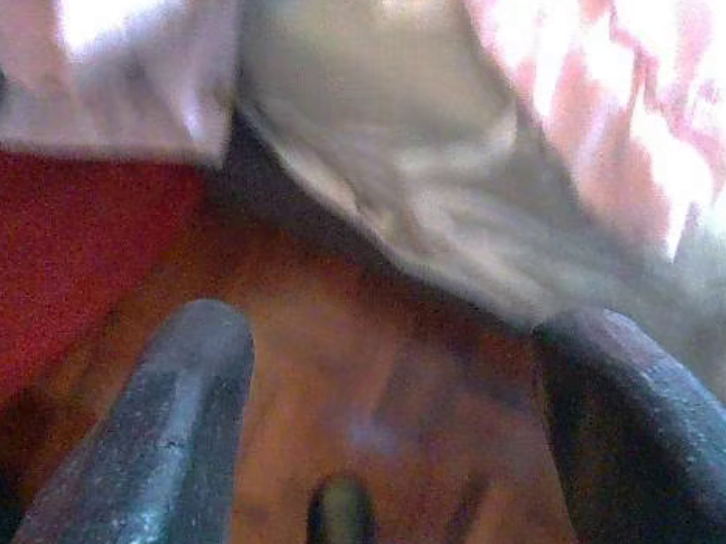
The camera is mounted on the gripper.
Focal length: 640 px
Please verify whether the lens is less than 10cm from the spot at <173, 378>. Yes or no?
=> Yes
Between the spot at <341, 13> and the spot at <400, 442>, which is at greater depth?
=> The spot at <400, 442>
How far away from the viewer does the spot at <277, 341> sit? A rough figure will do.
=> 67cm
need distance the spot at <173, 378> to the spot at <487, 204>
A rough figure will do.
=> 28cm
In this picture, how far from the camera is the spot at <314, 20>? A rough figure will do.
=> 29cm
